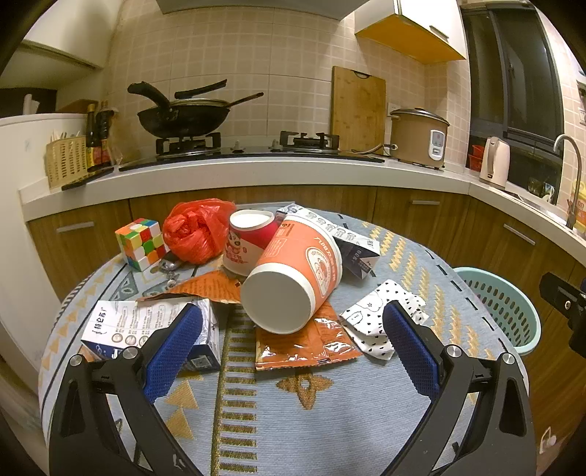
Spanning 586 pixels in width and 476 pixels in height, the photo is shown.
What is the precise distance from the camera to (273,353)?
0.527 ft

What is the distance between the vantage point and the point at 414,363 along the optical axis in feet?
0.235

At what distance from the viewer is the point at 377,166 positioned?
1.676 feet

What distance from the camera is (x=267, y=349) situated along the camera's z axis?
0.163m

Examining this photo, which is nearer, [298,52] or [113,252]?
[113,252]

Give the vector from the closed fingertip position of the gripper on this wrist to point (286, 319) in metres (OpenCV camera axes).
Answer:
(-0.004, 0.019, 0.020)

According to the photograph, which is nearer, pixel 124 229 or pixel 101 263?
pixel 124 229

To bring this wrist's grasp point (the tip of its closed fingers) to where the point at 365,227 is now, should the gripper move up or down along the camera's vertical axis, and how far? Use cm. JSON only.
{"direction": "up", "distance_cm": 6.2}

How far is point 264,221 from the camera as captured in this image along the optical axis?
23.5 centimetres

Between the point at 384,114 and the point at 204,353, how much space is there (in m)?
1.266

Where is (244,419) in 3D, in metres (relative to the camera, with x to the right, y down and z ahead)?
(-0.035, 0.126, 0.122)

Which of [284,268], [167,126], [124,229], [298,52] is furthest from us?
[298,52]

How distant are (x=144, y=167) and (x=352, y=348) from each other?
526mm

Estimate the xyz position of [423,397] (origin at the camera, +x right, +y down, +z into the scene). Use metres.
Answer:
(0.106, 0.125, 0.127)

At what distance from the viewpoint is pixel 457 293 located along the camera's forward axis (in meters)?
0.241

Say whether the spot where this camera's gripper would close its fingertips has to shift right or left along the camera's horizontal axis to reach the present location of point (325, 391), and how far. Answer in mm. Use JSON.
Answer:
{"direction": "right", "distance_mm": 26}

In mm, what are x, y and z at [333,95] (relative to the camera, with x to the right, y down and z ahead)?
(193, -706, 900)

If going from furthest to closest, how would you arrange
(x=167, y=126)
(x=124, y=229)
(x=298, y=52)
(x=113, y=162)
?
(x=298, y=52) → (x=113, y=162) → (x=167, y=126) → (x=124, y=229)

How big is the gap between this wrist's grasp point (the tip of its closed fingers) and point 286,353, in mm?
61

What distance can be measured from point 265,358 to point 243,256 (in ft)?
0.384

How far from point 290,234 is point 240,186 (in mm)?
284

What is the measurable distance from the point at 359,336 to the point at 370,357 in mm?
24

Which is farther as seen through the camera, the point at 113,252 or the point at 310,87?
the point at 310,87

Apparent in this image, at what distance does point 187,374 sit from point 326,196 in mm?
454

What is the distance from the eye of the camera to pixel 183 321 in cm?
9.1

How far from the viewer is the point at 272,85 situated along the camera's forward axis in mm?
828

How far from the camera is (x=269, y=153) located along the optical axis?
508 mm
